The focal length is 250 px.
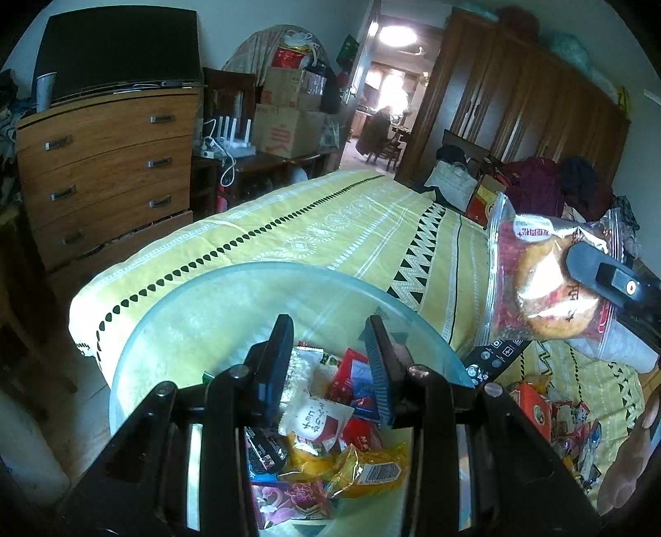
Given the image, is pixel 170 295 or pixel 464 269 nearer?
pixel 170 295

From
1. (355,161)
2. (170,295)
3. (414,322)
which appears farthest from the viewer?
(355,161)

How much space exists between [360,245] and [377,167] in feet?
11.68

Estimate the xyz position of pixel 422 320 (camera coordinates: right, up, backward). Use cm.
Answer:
(11.9, -7.1, -29.3)

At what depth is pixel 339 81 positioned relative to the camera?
1732 millimetres

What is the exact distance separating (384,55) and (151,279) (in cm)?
516.9

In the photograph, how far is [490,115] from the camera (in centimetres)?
143.7

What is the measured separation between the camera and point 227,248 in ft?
1.52

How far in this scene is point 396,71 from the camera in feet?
11.98

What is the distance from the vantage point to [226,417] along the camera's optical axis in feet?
0.18

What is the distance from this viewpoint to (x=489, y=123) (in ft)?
4.83

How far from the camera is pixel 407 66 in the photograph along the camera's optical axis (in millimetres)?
3427

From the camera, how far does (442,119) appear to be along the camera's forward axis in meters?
1.65

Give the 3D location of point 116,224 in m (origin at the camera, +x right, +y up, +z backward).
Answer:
(-0.810, 0.147, -0.721)

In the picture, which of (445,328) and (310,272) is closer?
(310,272)

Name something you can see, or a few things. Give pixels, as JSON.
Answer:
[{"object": "clear glass bowl", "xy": [173, 330]}, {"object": "wooden dresser", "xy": [108, 164]}]

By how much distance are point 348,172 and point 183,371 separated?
1057 millimetres

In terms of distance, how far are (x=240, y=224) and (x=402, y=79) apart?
16.080 ft
